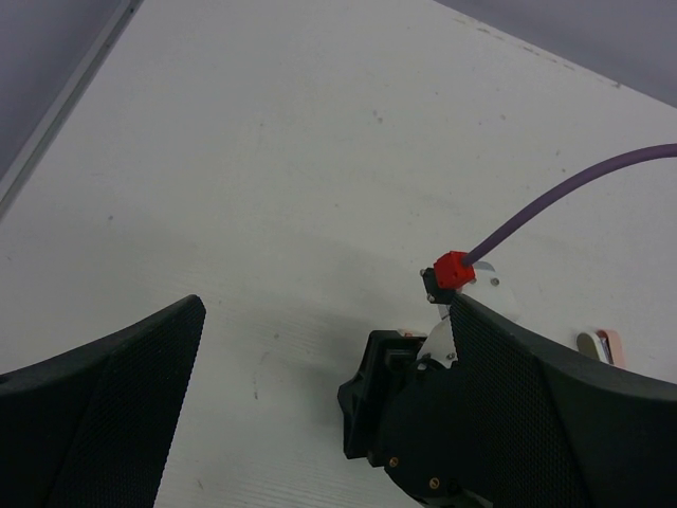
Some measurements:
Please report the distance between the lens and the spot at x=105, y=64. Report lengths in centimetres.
The camera is separated from the spot at x=105, y=64 by 43.9 cm.
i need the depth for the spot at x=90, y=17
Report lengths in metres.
From where the picture was taken, the spot at x=90, y=17 is about 0.465 m away.
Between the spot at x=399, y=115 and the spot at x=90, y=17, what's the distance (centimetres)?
The spot at x=90, y=17 lies at a distance from the spot at x=399, y=115 of about 37.4 cm.
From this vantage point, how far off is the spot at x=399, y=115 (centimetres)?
The distance between the lens and the spot at x=399, y=115 is 51.1 cm.
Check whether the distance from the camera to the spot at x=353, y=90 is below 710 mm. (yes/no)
yes
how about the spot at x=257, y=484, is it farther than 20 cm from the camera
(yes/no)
yes
